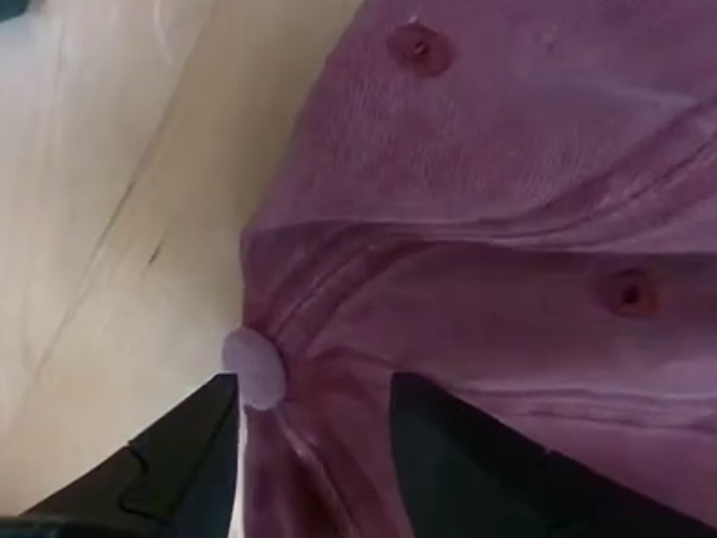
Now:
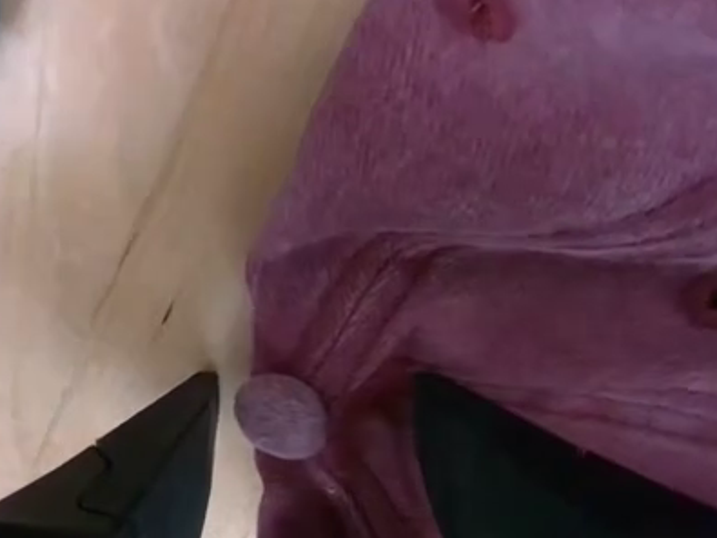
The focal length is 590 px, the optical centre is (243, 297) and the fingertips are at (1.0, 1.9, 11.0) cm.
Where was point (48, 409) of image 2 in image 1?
[50, 329]
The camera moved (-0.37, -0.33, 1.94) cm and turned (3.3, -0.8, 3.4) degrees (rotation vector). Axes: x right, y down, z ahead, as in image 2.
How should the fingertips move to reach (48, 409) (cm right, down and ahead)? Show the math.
In image 1: (50, 329)
Lens distortion: small
Corrected for the turn = (50, 329) rotated by (-3.3, 0.8, -3.4) degrees = (61, 374)
Parallax in y = 374 - 409 = -35 px
Pixels from centre = 374 - 297 = 77 px
Depth = (focal length * move down - pixels from centre * move ahead) / parallax = (590 * (-0.33) - 77 * 1.94) / (-35) = (-194.7 - 149.38) / (-35) = -344.08 / (-35) = 9.8 cm
Right of the camera = (x - centre x) * depth / focal length = (48 - 243) * 9.8 / 590 = -3.2 cm
Down from the camera = (y - centre y) * depth / focal length = (409 - 297) * 9.8 / 590 = 1.9 cm
Offset = (right, down, depth) - fingertips = (-3.2, 1.9, 9.8) - (1.0, 1.9, 11.0) = (-4.2, 0.0, -1.2) cm
Between the fingers? maybe
